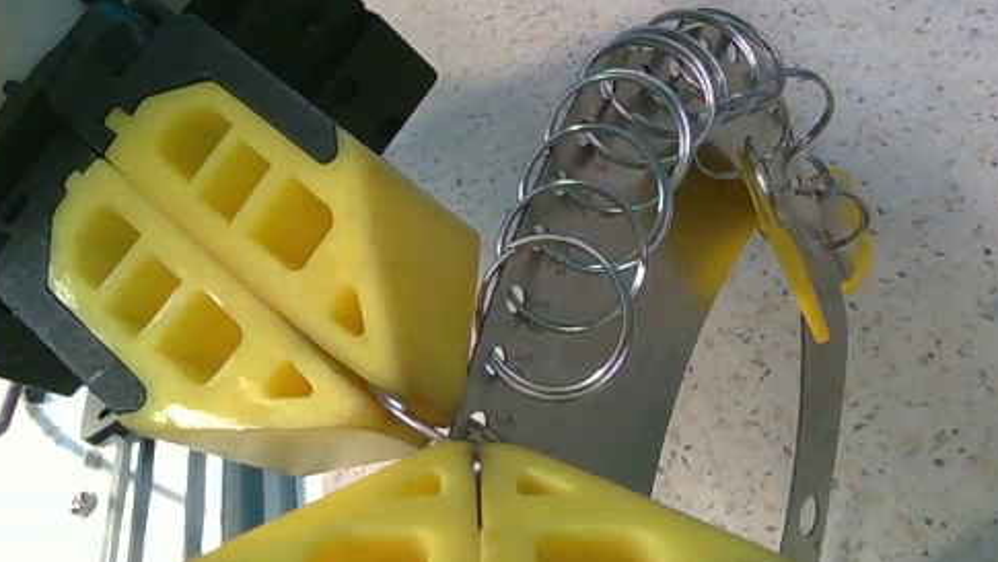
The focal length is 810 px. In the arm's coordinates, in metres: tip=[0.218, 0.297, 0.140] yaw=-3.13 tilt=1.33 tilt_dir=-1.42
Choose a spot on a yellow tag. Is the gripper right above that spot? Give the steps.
Yellow tag: at (809, 274)
Spot straight below the gripper: below the picture
Gap right in the picture ≈ 0.042 m
Gap up in the picture ≈ 0.060 m
Picture right, in the arm's axes = (cos(yaw), sin(yaw)) = (cos(-3.13), sin(-3.13)) = (-1.000, -0.012)
Picture up, in the arm's axes = (-sin(yaw), cos(yaw)) = (0.012, -1.000)
Move = gap right × picture right + gap up × picture up = 0.042 × (-1.000, -0.012) + 0.060 × (0.012, -1.000) = (-0.041, -0.061) m
Target = tip + move = (0.218, 0.297) + (-0.041, -0.061) = (0.177, 0.236) m
Distance to move = √((-0.041)² + (-0.061)²) = 0.073 m
Lined up (within 0.02 m)? 0.073 ≥ 0.02, so no
